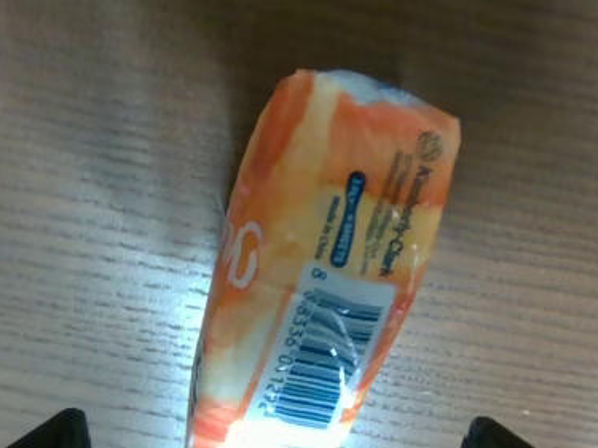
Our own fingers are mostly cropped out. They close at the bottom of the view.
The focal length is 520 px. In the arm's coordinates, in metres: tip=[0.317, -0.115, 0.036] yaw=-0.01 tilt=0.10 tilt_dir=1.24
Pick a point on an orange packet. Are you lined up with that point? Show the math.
Orange packet: at (316, 278)
Spot straight below the gripper: (274, 444)
Gap right in the image ≈ 0.006 m
Gap up in the image ≈ 0.035 m
Image right, in the arm's axes = (cos(yaw), sin(yaw)) = (cos(-0.01), sin(-0.01)) = (1.000, -0.010)
Image up, in the arm's axes = (-sin(yaw), cos(yaw)) = (0.010, 1.000)
Move = gap right × image right + gap up × image up = 0.006 × (1.000, -0.010) + 0.035 × (0.010, 1.000) = (0.006, 0.035) m
Target = tip + move = (0.317, -0.115) + (0.006, 0.035) = (0.323, -0.080) m
Length of the move = √(0.006² + 0.035²) = 0.036 m
Lined up (within 0.02 m)? 0.036 ≥ 0.02, so no
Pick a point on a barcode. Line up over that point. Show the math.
Barcode: at (324, 357)
Spot straight below the gripper: (274, 444)
Gap right in the image ≈ 0.008 m
Gap up in the image ≈ 0.021 m
Image right, in the arm's axes = (cos(yaw), sin(yaw)) = (cos(-0.01), sin(-0.01)) = (1.000, -0.010)
Image up, in the arm's axes = (-sin(yaw), cos(yaw)) = (0.010, 1.000)
Move = gap right × image right + gap up × image up = 0.008 × (1.000, -0.010) + 0.021 × (0.010, 1.000) = (0.008, 0.021) m
Target = tip + move = (0.317, -0.115) + (0.008, 0.021) = (0.325, -0.094) m
Length of the move = √(0.008² + 0.021²) = 0.022 m
Lined up before the move (within 0.02 m)? 0.022 ≥ 0.02, so no
